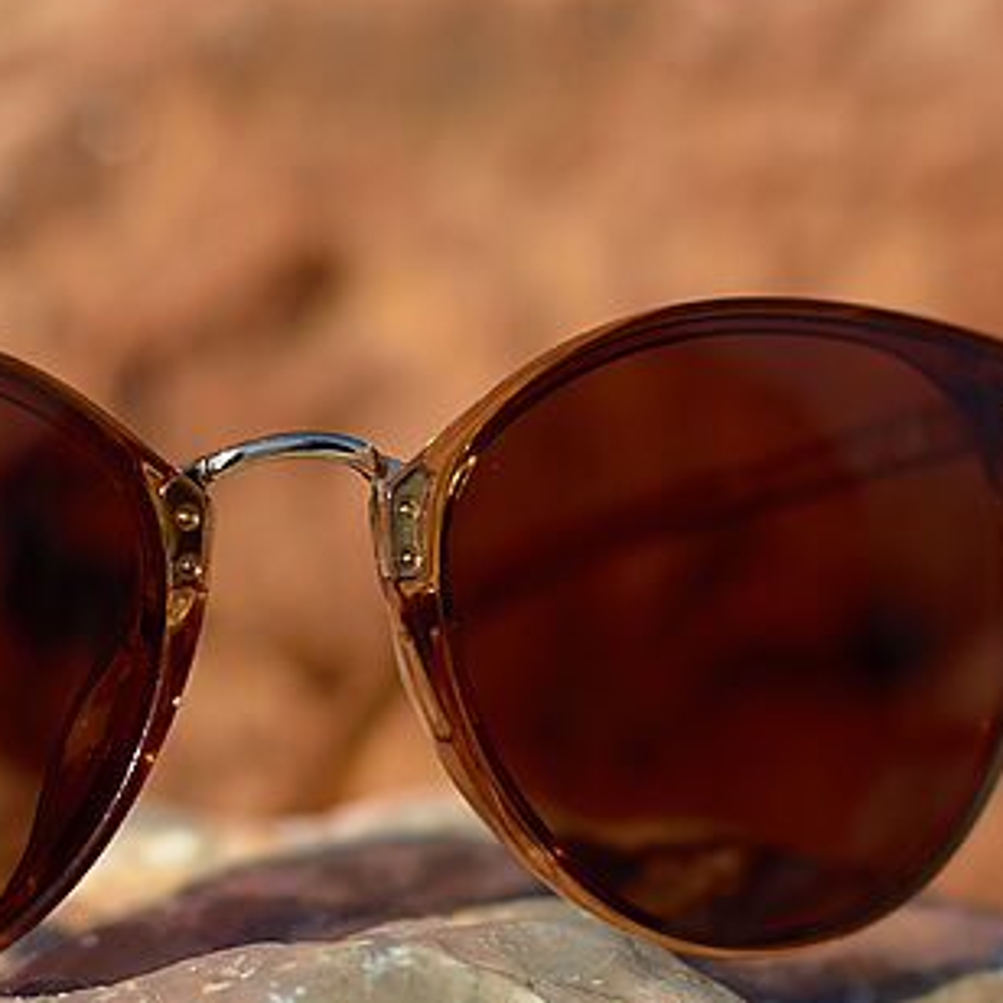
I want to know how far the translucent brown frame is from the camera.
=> 12.9 in from the camera.
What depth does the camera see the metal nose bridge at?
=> Roughly 13.0 in.
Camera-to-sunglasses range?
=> Maybe 13.2 in.
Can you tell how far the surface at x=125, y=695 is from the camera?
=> 12.9 in, roughly.
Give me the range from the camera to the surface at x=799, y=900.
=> I'd say 13.3 in.
